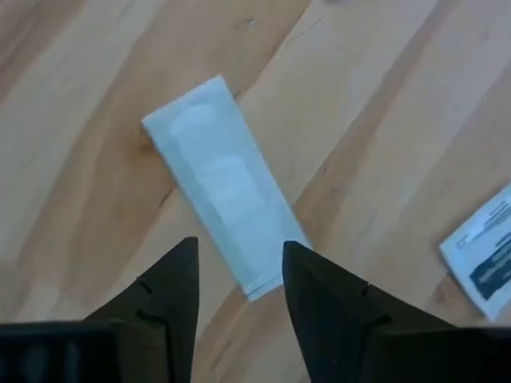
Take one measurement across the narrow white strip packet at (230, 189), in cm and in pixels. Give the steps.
Actual size ≈ 3.3 cm
Endpoints: (196, 210), (267, 169)
Apparent size = √((267 − 196)² + (210 − 169)²) = 82 px
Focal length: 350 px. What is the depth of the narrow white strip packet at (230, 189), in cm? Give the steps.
Distance from the camera = focal length × actual size / apparent size = 350 × 3.3 / 82 = 14.1 cm
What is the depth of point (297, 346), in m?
0.159
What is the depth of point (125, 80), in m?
0.123
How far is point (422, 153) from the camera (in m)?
0.152
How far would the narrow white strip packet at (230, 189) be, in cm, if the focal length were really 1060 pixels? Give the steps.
Distance from the camera = focal length × actual size / apparent size = 1060 × 3.3 / 82 = 42.7 cm
